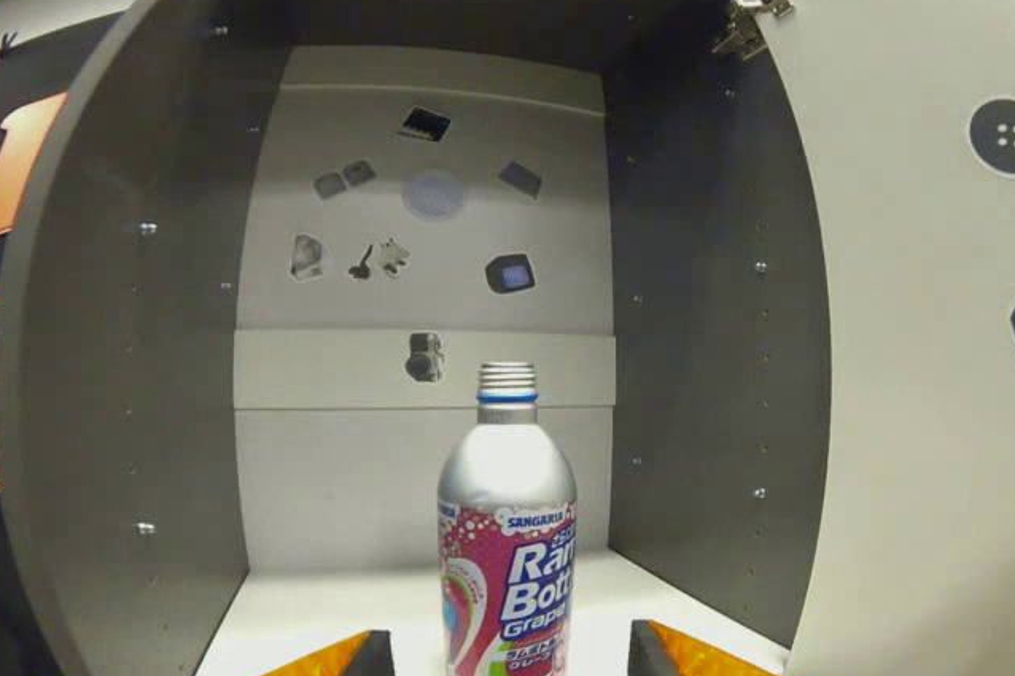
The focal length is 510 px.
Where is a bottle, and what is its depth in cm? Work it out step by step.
Position in the image: (509, 487)
Edge pixels: (439, 542), (573, 542)
Size in the image = 573 - 439 = 134 px
True size ≈ 5.7 cm
Distance = focal length × true size / size in the image = 510 × 5.7 / 134 = 21.7 cm
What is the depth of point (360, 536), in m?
0.42
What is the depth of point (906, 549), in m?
0.16
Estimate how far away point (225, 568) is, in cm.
32.8
